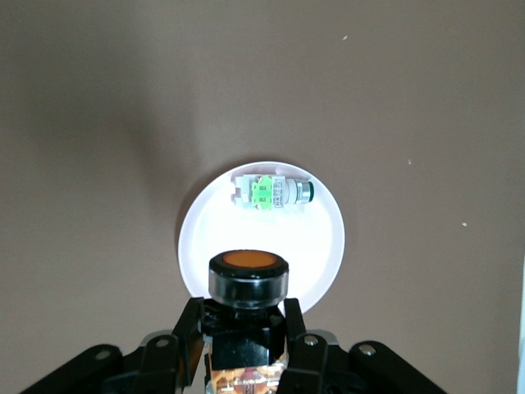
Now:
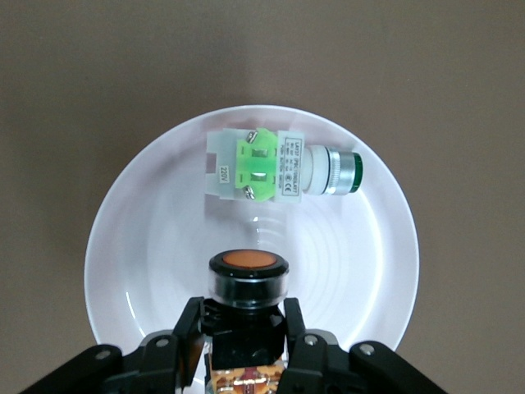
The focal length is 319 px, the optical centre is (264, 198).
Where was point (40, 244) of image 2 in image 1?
[150, 239]
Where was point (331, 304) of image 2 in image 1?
[301, 260]
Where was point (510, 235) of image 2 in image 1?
[396, 216]
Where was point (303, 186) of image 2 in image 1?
[284, 201]
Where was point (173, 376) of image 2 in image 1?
on the gripper
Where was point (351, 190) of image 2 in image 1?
[309, 201]
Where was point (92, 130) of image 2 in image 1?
[173, 178]
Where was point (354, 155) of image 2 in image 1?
[309, 183]
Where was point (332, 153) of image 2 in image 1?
[298, 183]
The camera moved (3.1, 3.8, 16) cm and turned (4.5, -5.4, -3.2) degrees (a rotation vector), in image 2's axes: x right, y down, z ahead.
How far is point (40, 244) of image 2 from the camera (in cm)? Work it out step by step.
Same point in image 1: (150, 239)
Lens distortion: small
With the camera's turn undone = (150, 239) rotated by (-4.5, 5.4, 3.2) degrees = (179, 258)
Shift in x = 179 - 40 = 139 px
Pixels from centre = 179 - 264 = -85 px
Depth = (focal length * move right - pixels from centre * move ahead) / shift = (319 * 3.1 - (-85) * 16) / 139 = (988.9 - (-1360)) / 139 = 2348.9 / 139 = 16.9 cm
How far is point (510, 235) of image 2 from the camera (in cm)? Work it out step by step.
Same point in image 1: (396, 216)
Lens distortion: small
With the camera's turn undone = (396, 216) rotated by (-4.5, 5.4, 3.2) degrees = (432, 251)
Shift in x = 432 - 510 = -78 px
Pixels from centre = 432 - 264 = 168 px
Depth = (focal length * move right - pixels from centre * move ahead) / shift = (319 * 3.1 - 168 * 16) / (-78) = (988.9 - 2688) / (-78) = -1699.1 / (-78) = 21.8 cm
